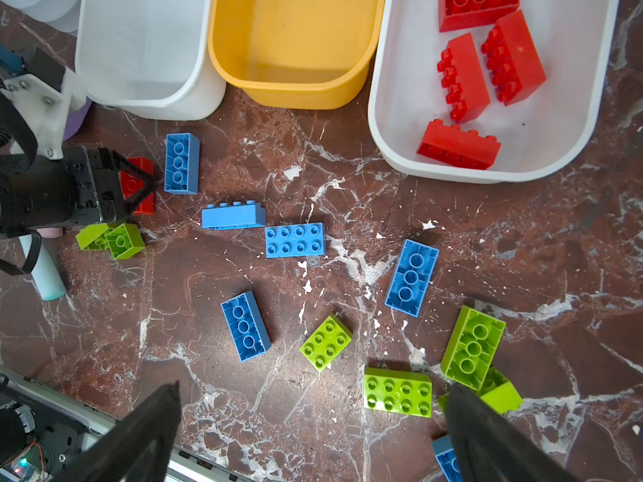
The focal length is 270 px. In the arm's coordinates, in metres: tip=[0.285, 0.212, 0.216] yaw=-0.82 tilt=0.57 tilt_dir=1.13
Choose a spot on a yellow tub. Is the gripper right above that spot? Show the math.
Yellow tub: at (292, 45)
Spot straight below the gripper: (350, 302)
Offset right in the picture ≈ -0.061 m
Offset up in the picture ≈ 0.273 m
Picture right, in the arm's axes = (cos(yaw), sin(yaw)) = (cos(-0.82), sin(-0.82)) = (0.682, -0.731)
Picture up, in the arm's axes = (-sin(yaw), cos(yaw)) = (0.731, 0.682)
Move = offset right * picture right + offset up * picture up = -0.061 * (0.682, -0.731) + 0.273 * (0.731, 0.682) = (0.158, 0.231) m
Target = tip + move = (0.285, 0.212) + (0.158, 0.231) = (0.443, 0.443) m
Distance to move = sqrt(0.158^2 + 0.231^2) = 0.280 m
Lined up (within 0.02 m)? 0.280 >= 0.02, so no
